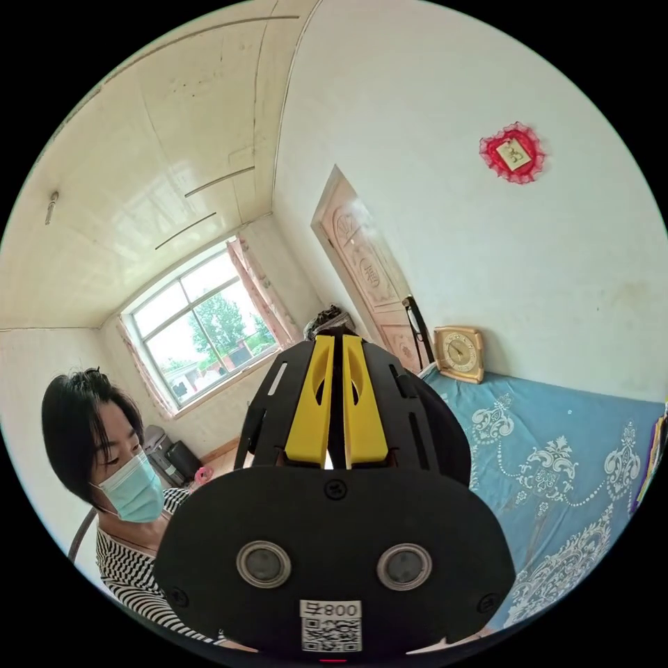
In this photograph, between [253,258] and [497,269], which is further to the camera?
[253,258]

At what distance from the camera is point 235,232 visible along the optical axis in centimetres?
262.0

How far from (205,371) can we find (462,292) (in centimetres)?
348.2

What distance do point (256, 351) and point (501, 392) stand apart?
3112 mm

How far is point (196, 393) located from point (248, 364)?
1.079 m

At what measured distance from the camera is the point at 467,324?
0.936 m

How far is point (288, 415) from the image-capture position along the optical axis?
70mm

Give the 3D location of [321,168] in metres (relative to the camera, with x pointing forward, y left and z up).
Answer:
(1.225, 0.109, 1.397)

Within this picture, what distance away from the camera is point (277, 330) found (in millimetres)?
2823

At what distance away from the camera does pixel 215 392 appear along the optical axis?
2.735 metres

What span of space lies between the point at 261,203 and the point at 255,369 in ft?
8.439

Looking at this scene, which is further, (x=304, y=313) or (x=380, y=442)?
(x=304, y=313)

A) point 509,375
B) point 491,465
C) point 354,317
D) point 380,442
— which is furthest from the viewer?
point 354,317

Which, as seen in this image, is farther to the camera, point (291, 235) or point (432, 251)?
point (291, 235)

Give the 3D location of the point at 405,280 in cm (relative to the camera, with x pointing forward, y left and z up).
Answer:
(122.2, -47.0, 40.4)

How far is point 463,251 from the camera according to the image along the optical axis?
0.741 meters

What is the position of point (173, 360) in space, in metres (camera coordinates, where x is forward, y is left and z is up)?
(2.616, 2.724, -0.329)

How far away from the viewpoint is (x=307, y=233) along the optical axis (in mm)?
2123

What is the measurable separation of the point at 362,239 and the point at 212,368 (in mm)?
2917

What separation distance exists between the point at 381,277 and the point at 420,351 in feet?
2.311

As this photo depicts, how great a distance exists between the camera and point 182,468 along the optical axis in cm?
221.1

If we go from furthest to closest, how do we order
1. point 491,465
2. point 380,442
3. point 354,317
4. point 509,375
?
point 354,317 > point 509,375 > point 491,465 > point 380,442

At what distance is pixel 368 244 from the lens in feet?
4.871
